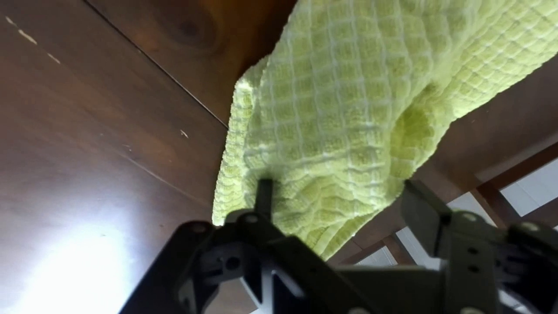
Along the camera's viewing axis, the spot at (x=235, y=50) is 19 cm out.
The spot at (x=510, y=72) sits 23 cm from the camera.
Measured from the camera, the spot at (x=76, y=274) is 30 cm away.
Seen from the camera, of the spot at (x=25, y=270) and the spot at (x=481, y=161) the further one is the spot at (x=481, y=161).
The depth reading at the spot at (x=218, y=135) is 24 cm.
